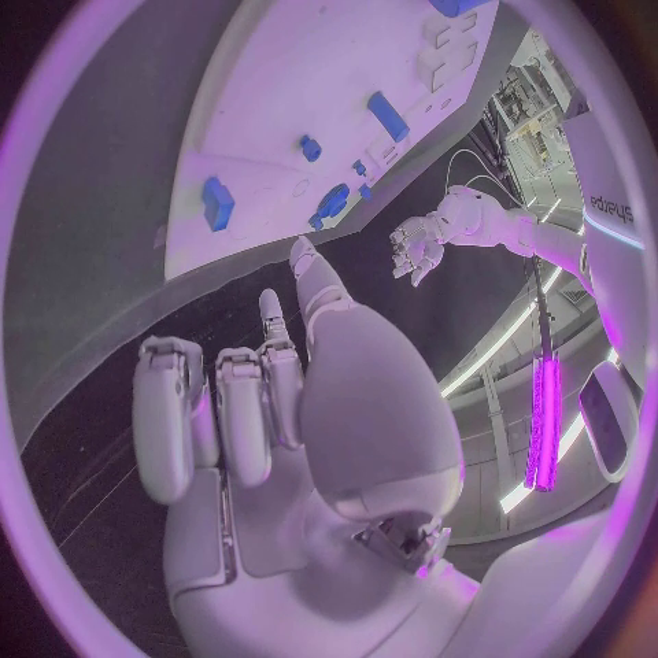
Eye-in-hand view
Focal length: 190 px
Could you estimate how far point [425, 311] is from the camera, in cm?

112.1 centimetres

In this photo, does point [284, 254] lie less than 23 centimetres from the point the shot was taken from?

no

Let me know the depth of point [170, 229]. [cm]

10.2 centimetres

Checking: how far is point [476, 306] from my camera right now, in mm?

1065 millimetres

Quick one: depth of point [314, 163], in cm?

14.8 centimetres

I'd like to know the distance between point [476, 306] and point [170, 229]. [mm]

1555 millimetres

